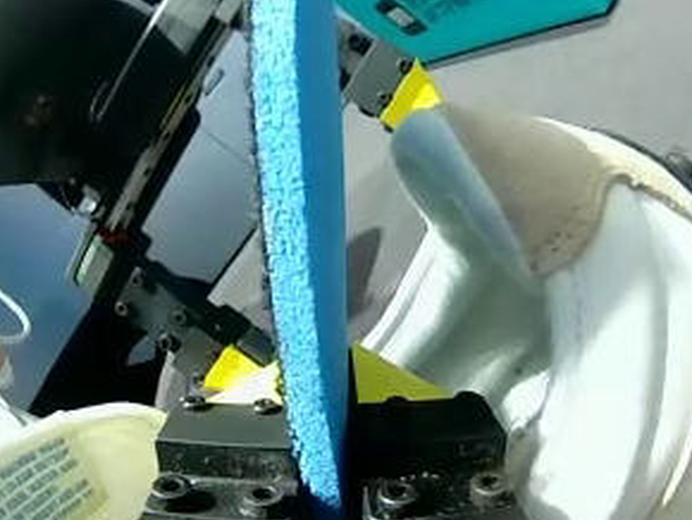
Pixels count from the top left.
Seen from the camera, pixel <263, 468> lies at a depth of 79 mm.
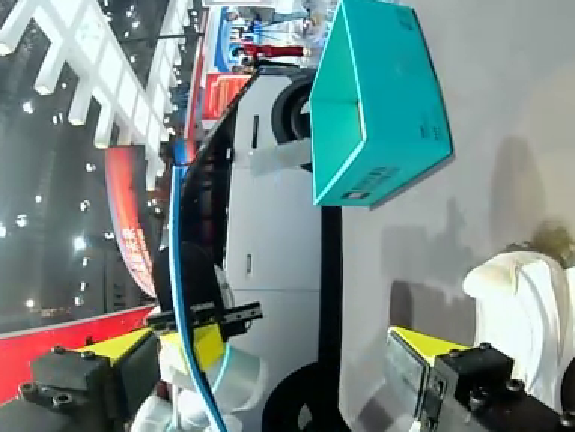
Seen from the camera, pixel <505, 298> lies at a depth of 186 mm.
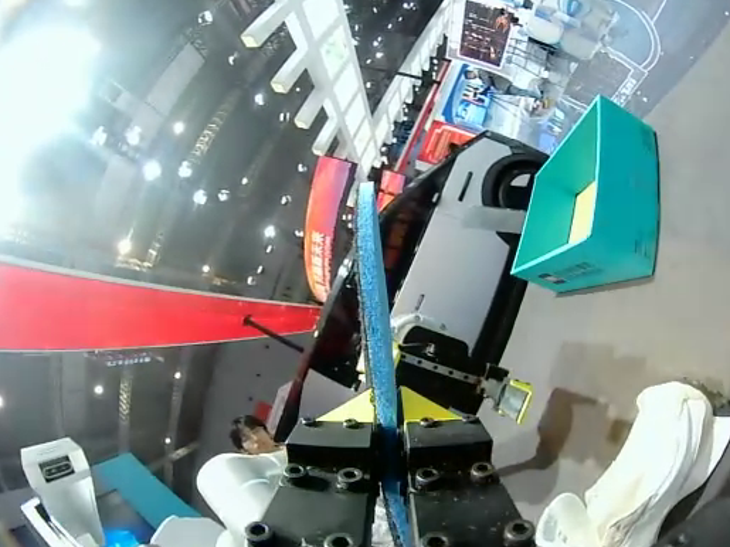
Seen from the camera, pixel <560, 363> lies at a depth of 503 mm.
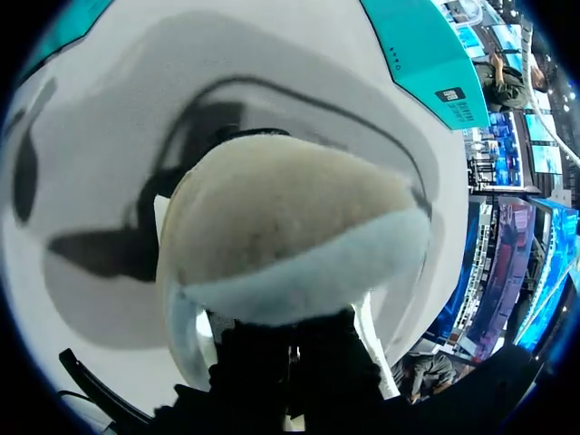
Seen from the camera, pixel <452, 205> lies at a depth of 381 mm.
